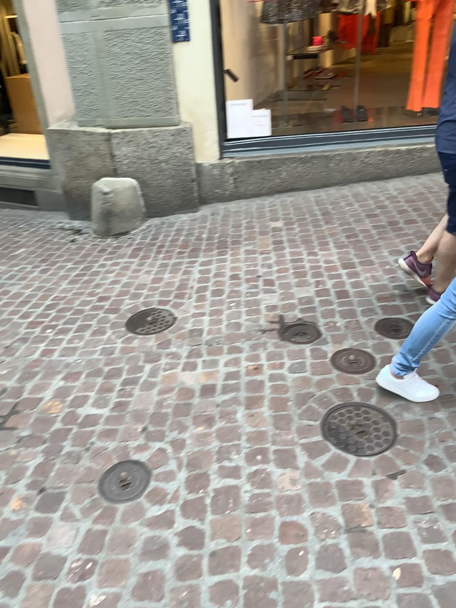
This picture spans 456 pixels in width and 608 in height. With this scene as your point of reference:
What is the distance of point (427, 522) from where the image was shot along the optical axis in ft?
5.39

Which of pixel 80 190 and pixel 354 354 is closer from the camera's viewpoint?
pixel 354 354

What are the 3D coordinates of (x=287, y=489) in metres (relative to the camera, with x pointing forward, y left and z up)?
(1.82, -0.22, -0.69)

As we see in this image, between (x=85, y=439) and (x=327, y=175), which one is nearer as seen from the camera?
(x=85, y=439)

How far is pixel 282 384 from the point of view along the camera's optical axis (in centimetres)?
233

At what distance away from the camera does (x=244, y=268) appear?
133 inches

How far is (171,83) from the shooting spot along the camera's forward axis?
3988 mm

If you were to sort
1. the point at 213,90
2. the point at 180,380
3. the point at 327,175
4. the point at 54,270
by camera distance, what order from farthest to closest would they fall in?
the point at 327,175 > the point at 213,90 > the point at 54,270 > the point at 180,380

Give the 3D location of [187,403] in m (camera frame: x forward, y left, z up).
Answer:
(2.30, 0.18, -0.48)

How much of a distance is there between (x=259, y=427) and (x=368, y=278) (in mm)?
1384

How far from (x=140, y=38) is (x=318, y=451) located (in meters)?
3.29

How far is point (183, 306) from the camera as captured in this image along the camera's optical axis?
3.06 metres

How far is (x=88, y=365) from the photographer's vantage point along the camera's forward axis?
2.66 m

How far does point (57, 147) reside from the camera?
14.4ft

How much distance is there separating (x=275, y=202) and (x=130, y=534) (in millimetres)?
3182

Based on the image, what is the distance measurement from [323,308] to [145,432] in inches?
48.4

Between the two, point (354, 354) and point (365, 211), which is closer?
point (354, 354)

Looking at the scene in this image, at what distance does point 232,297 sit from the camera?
3.08 m

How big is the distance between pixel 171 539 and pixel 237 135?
11.5 feet

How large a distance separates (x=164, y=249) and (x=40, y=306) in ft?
3.26

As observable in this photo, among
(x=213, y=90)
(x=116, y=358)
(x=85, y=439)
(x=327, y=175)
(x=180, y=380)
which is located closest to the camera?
(x=85, y=439)

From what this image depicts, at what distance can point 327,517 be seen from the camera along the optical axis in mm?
1693

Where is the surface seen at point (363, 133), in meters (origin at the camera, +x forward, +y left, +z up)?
(4.45, -1.20, 1.45)
